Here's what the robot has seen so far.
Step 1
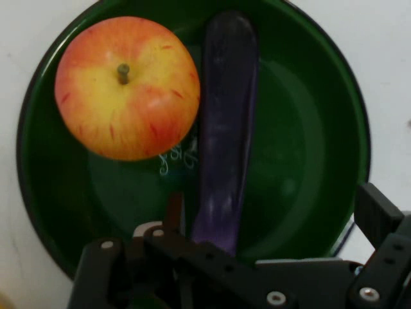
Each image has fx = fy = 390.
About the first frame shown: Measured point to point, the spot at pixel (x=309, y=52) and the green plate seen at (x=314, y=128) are 0.051 m apart.
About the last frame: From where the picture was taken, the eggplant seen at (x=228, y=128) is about 0.240 m away.
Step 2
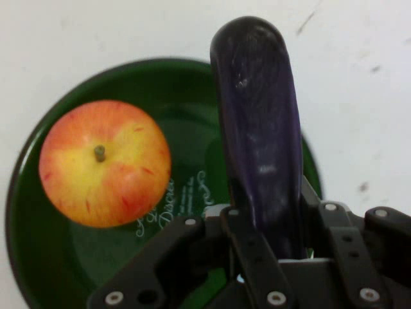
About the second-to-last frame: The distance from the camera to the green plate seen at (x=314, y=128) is 0.267 m.
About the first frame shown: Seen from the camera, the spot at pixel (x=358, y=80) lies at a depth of 0.285 m.
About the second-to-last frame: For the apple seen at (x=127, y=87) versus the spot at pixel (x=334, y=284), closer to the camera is the spot at pixel (x=334, y=284).
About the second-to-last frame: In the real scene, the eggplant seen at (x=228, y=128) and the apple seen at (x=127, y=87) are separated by 0.068 m, point to point.
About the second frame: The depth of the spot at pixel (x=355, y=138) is 0.316 m.
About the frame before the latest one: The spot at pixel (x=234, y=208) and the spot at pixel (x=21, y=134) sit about 0.139 m from each other.
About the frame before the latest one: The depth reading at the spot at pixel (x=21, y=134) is 0.242 m.
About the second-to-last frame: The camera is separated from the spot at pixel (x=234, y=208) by 0.233 m.
